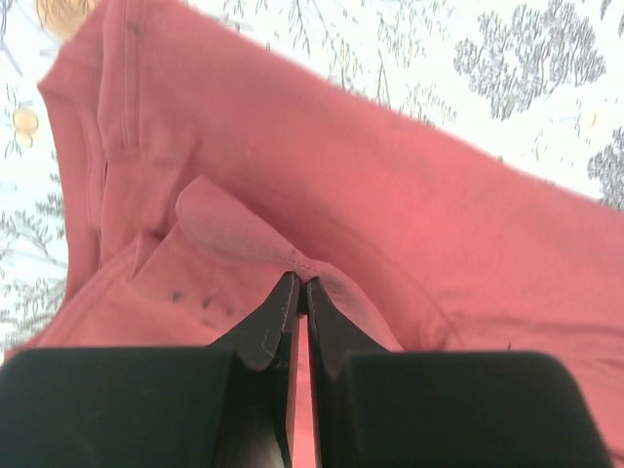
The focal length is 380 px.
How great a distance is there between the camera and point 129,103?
0.610 ft

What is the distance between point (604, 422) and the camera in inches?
9.46

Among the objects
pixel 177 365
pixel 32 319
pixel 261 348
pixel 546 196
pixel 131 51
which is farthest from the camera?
pixel 32 319

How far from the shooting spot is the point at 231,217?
0.19 m

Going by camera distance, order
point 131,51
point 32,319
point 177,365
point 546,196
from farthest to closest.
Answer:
point 32,319
point 546,196
point 131,51
point 177,365

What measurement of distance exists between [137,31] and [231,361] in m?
0.19

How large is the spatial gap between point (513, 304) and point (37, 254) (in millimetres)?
279

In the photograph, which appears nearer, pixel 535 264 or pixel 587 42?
pixel 587 42

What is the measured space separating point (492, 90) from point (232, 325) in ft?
0.62

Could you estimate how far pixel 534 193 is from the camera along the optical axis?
0.672 feet

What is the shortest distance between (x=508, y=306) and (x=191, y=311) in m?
0.19

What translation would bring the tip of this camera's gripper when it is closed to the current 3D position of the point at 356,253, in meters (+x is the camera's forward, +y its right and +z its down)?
(0.065, 0.031, -0.009)

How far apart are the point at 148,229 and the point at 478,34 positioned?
7.66 inches

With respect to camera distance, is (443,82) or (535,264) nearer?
(443,82)

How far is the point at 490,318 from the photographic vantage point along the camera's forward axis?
22.8cm

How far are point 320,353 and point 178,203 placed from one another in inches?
5.90

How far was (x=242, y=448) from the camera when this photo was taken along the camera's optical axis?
4.2 cm

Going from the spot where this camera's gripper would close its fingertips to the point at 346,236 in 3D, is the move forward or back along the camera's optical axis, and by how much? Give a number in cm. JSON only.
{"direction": "forward", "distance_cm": 6.2}

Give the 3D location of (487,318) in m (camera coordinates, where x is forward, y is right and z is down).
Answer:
(0.228, 0.109, 0.048)

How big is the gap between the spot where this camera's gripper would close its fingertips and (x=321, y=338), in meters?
0.07

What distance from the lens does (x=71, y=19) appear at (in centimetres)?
18.2

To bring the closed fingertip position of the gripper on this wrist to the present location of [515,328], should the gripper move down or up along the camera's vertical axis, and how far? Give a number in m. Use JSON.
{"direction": "down", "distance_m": 0.037}

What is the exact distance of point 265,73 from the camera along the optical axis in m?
0.19

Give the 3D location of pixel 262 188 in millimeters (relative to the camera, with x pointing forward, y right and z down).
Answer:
(204, -22, -26)

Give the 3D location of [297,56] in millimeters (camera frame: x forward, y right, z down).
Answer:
(187, -3, -89)

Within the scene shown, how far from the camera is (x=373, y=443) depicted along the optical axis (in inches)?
1.13
